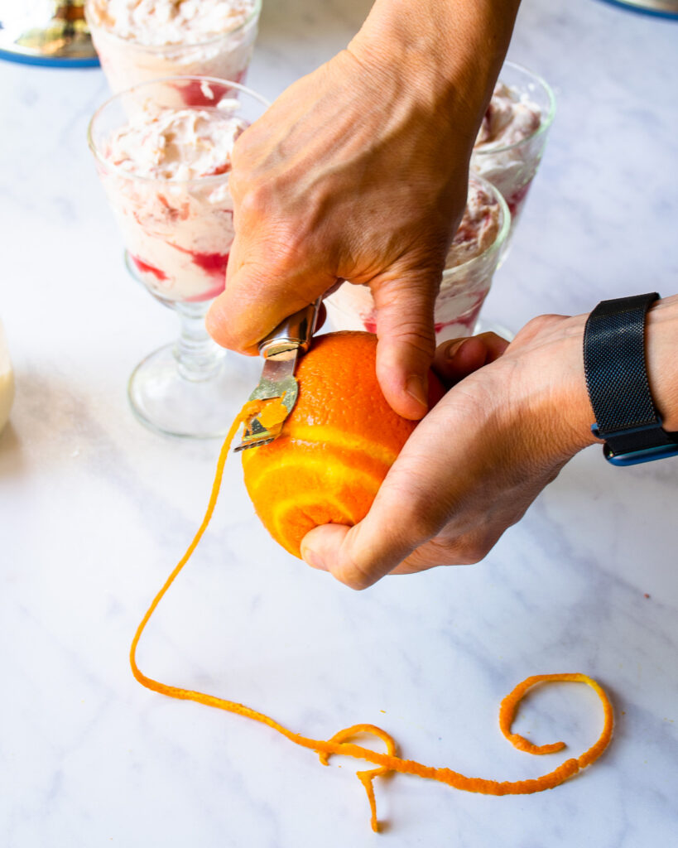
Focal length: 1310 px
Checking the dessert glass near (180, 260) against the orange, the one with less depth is the orange.
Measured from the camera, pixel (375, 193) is 462 millimeters away.
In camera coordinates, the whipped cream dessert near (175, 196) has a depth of 516 millimeters.
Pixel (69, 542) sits 539 millimeters from the camera.
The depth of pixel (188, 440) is 588 millimeters.
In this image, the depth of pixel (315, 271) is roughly 463 millimeters.
